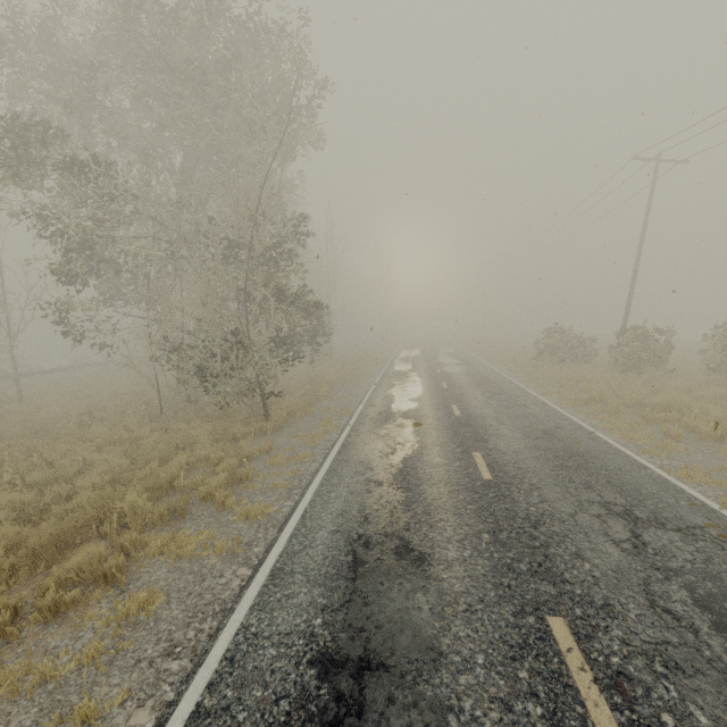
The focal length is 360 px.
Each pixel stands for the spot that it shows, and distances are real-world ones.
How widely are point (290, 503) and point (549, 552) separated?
465cm

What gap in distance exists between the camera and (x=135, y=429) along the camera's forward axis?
12734 millimetres

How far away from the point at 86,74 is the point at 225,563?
1493 centimetres

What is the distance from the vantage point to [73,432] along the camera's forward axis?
42.8ft

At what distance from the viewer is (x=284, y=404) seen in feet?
48.7

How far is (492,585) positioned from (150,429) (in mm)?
12359

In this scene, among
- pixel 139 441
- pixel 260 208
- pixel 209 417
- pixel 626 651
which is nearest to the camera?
pixel 626 651

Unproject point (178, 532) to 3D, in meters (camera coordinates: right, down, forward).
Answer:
(-3.33, 3.05, 6.56)

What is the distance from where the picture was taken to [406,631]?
12.9ft

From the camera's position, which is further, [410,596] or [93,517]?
[93,517]

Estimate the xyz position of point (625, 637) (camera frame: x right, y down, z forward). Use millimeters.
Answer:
(2667, 2795, 3703)

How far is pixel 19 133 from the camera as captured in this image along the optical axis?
9.30m

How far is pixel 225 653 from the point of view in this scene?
3.88 metres

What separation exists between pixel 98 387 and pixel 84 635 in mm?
23213

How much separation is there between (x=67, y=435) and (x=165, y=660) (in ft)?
36.0

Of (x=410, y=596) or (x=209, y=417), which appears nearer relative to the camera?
(x=410, y=596)

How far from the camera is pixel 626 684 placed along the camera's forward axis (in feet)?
10.6

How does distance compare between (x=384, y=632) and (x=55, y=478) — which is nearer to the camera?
(x=384, y=632)

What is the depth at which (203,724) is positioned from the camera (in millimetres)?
3189

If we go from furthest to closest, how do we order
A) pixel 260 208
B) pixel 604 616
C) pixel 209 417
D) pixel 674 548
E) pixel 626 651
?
pixel 209 417 → pixel 260 208 → pixel 674 548 → pixel 604 616 → pixel 626 651

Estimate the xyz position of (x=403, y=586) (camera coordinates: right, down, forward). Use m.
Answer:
(0.51, 2.82, 4.59)

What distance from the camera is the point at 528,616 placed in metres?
4.02
